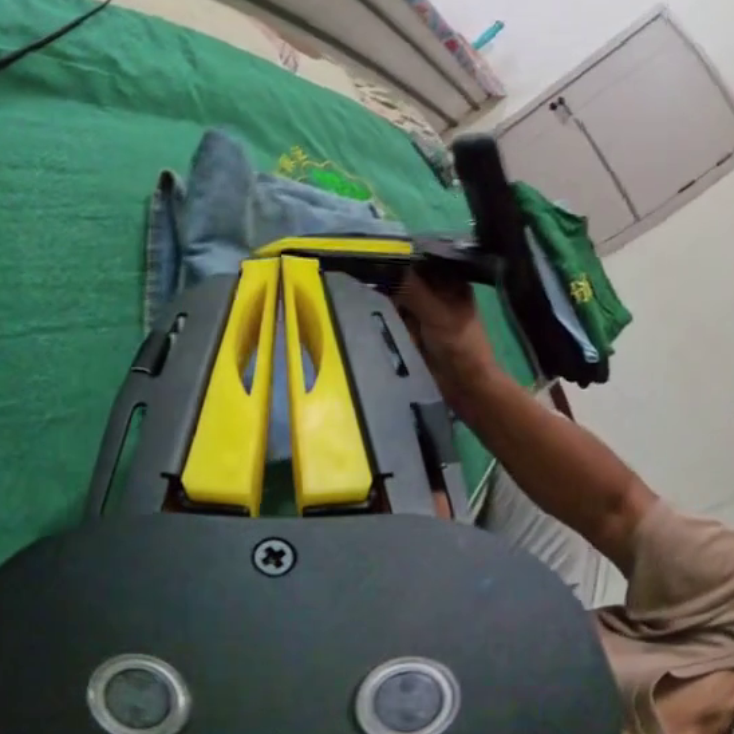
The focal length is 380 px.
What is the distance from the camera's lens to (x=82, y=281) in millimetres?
255

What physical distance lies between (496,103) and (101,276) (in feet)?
11.632

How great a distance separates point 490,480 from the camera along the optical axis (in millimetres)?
717

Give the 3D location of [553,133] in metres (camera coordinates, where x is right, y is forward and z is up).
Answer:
(1.702, 2.629, 1.833)

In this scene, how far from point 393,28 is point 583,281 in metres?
1.667

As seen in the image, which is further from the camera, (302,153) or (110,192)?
(302,153)

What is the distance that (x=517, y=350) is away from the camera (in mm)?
1089

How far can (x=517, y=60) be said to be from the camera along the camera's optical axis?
8.077ft

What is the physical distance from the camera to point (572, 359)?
1.140 meters

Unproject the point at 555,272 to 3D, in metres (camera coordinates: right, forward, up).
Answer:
(0.584, 1.072, 0.255)

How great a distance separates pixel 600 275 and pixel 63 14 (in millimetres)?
1615

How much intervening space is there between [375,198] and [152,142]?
48.5 cm

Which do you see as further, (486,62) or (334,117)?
(486,62)

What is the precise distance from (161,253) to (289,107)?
0.473 meters

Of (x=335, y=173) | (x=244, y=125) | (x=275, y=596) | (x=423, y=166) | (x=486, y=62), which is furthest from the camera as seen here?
(x=486, y=62)

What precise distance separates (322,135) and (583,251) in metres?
1.023

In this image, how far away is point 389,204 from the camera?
0.772 metres

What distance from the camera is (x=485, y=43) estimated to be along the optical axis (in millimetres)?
2407

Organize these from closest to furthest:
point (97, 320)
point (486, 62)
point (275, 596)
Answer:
point (275, 596)
point (97, 320)
point (486, 62)

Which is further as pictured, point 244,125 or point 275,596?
point 244,125

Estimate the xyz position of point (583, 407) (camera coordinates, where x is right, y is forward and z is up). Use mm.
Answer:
(1895, 3121, -437)

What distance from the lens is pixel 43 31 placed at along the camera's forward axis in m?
0.213

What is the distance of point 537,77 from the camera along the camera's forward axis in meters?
2.462
